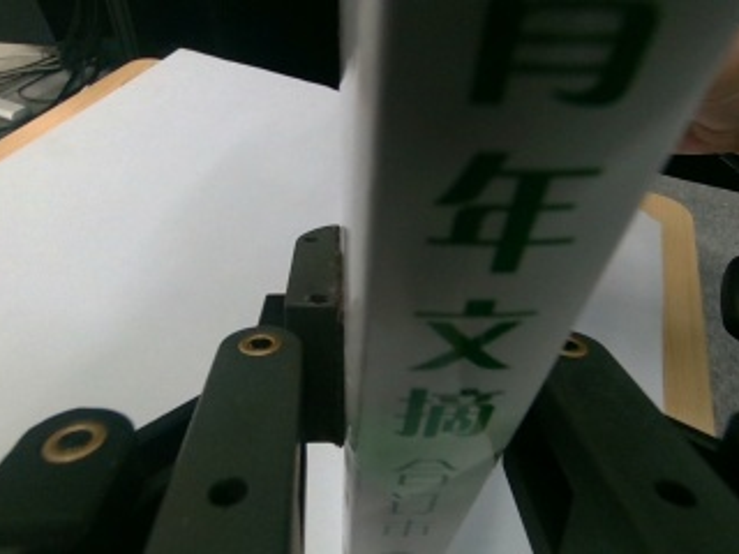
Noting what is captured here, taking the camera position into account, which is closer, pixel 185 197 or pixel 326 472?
pixel 326 472

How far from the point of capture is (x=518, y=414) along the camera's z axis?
0.216ft

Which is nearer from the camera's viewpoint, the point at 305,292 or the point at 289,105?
the point at 305,292

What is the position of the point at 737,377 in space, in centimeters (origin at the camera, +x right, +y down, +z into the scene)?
(81.9, 22.4, 113.5)

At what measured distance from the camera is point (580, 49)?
1.29 inches

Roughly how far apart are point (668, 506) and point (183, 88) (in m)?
0.524

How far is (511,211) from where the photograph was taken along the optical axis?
4.2 centimetres

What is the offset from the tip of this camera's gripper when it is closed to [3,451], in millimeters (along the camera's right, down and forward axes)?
(-186, 84, 127)

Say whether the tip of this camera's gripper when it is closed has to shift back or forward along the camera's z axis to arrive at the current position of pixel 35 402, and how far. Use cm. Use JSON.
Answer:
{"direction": "forward", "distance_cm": 14.5}

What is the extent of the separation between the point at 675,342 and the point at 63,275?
0.402m

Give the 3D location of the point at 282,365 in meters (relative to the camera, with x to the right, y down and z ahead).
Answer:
(-0.012, 0.013, 0.071)

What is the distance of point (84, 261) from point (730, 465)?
0.353 meters

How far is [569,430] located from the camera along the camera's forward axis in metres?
0.062

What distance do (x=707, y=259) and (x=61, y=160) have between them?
152.3 cm

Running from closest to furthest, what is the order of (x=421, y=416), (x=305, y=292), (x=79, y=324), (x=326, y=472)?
1. (x=421, y=416)
2. (x=305, y=292)
3. (x=326, y=472)
4. (x=79, y=324)

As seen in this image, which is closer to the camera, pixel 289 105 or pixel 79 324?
pixel 79 324

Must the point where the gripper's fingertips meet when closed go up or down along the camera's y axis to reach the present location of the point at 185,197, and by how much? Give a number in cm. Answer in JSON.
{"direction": "up", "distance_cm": 6.3}

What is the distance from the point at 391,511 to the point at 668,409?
280mm

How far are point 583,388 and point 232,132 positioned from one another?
0.425 meters

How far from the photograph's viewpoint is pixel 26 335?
283mm

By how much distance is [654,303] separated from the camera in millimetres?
343

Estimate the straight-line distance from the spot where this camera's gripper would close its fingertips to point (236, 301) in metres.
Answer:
0.222

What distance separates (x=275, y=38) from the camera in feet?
4.543

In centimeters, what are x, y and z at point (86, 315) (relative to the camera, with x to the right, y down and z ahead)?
(-17.2, 2.3, 29.6)

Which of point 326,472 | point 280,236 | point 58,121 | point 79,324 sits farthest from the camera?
point 58,121

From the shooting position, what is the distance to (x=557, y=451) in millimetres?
64

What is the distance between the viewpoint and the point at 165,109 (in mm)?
456
